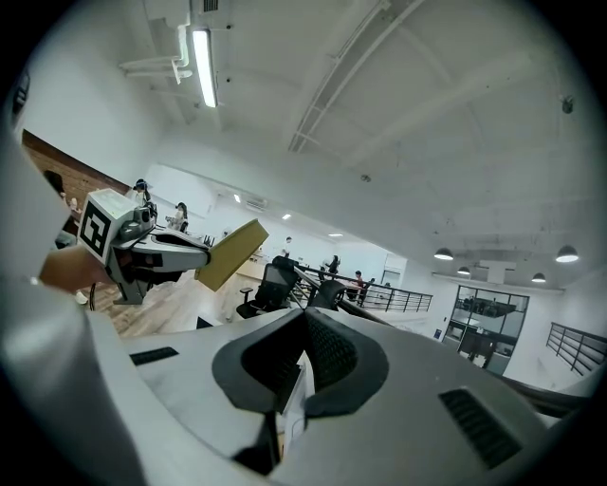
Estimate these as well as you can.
the container seen at column 232, row 254 camera distance - 0.23 m.
the spot at pixel column 203, row 306 camera range - 2.05 m.
camera-nearest of the spot at pixel column 395, row 183 and the spot at pixel column 331, row 109 - The spot at pixel column 331, row 109.
the spot at pixel column 261, row 293 z distance from camera - 2.01 m.
